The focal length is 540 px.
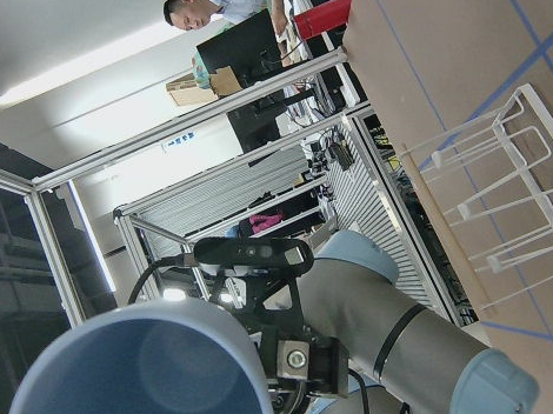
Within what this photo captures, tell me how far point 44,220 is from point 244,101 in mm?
633

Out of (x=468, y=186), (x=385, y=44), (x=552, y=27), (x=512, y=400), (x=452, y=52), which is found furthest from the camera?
(x=385, y=44)

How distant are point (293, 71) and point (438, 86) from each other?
56.6cm

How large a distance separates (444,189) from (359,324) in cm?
79.7

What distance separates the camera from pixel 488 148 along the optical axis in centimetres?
87.6

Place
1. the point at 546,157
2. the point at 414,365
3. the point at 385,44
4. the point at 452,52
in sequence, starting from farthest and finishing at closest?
the point at 385,44
the point at 452,52
the point at 546,157
the point at 414,365

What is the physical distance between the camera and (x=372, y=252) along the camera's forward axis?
1.698 feet

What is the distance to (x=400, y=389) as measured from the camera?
0.45 metres

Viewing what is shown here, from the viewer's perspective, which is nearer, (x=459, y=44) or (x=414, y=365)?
(x=414, y=365)

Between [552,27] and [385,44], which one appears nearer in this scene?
[552,27]

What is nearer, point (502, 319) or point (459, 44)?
point (459, 44)

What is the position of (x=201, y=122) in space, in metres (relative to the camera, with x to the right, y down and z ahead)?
(-0.206, -0.233, 1.501)

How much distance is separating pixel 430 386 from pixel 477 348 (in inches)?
1.93

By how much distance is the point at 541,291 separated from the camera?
3.010 feet

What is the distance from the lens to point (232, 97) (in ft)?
4.84

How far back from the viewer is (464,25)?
77.8cm

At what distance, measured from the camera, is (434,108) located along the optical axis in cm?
103.5

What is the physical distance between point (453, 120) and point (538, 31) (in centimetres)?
35.8

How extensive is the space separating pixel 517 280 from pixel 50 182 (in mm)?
1194

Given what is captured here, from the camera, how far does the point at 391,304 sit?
46.3 centimetres

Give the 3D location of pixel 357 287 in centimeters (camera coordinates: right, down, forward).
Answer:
(7.0, 7.0, 47.6)

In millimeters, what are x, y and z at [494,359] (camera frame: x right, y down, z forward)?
(170, 119, 423)

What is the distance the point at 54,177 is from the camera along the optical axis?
59.07 inches
